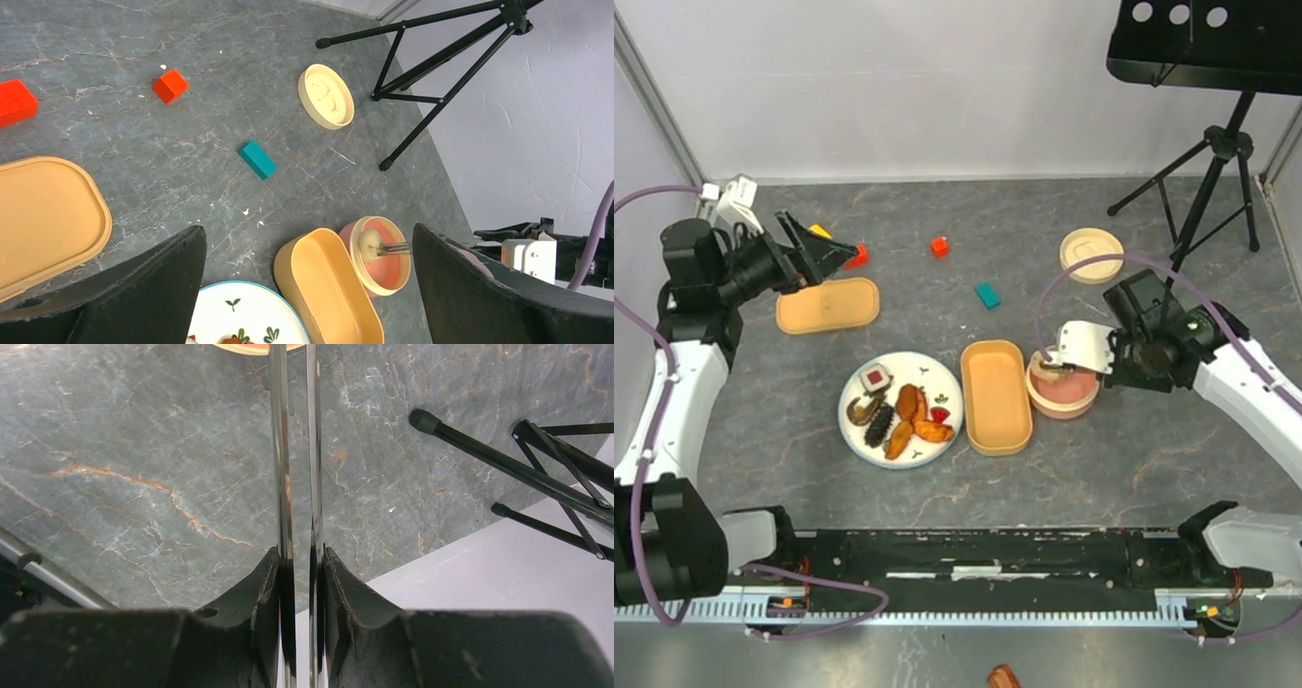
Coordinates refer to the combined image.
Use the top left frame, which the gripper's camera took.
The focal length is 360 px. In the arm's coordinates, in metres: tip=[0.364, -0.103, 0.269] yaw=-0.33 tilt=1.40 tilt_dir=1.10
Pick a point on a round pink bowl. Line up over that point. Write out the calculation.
Round pink bowl: pixel (389, 275)
Spot straight below the gripper: (134, 306)
Offset right in the picture ≈ 0.345 m
Offset up in the picture ≈ 0.072 m
Picture right, in the arm's axes = (cos(yaw), sin(yaw)) = (cos(-0.33), sin(-0.33)) = (0.946, -0.324)
Picture up, in the arm's axes = (-sin(yaw), cos(yaw)) = (0.324, 0.946)
Move = offset right * picture right + offset up * picture up = 0.345 * (0.946, -0.324) + 0.072 * (0.324, 0.946) = (0.350, -0.044) m
New position = tip + move = (0.364, -0.103) + (0.350, -0.044) = (0.714, -0.147) m
Distance to move = sqrt(0.350^2 + (-0.044)^2) = 0.353 m
Lined up before the move (within 0.02 m)? 0.353 >= 0.02, so no
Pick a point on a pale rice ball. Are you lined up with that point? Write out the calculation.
Pale rice ball: pixel (368, 240)
Spot straight below the gripper: (134, 306)
Offset right in the picture ≈ 0.295 m
Offset up in the picture ≈ 0.114 m
Picture right, in the arm's axes = (cos(yaw), sin(yaw)) = (cos(-0.33), sin(-0.33)) = (0.946, -0.324)
Picture up, in the arm's axes = (-sin(yaw), cos(yaw)) = (0.324, 0.946)
Move = offset right * picture right + offset up * picture up = 0.295 * (0.946, -0.324) + 0.114 * (0.324, 0.946) = (0.316, 0.012) m
New position = tip + move = (0.364, -0.103) + (0.316, 0.012) = (0.680, -0.091) m
Distance to move = sqrt(0.316^2 + 0.012^2) = 0.316 m
Lined up (within 0.02 m)? 0.316 >= 0.02, so no
